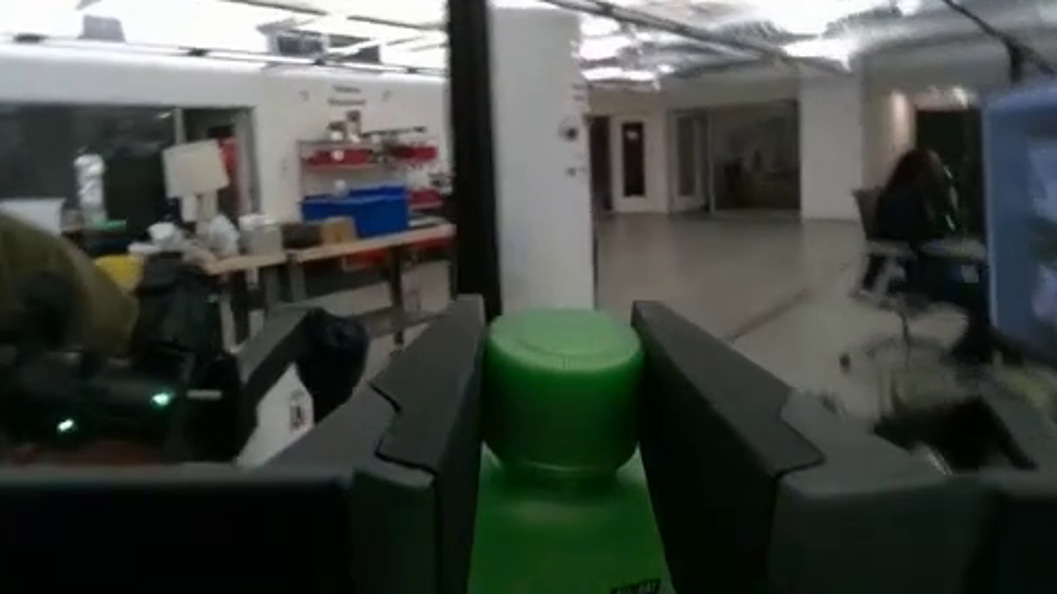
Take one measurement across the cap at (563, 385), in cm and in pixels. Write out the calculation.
Physical size ~ 2.3 cm
Endpoints: (563, 310), (563, 475)
Size in the image = 475 - 310 = 165 px
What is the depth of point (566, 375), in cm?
8.8
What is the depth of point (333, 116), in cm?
537.3
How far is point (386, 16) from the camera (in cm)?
547.0
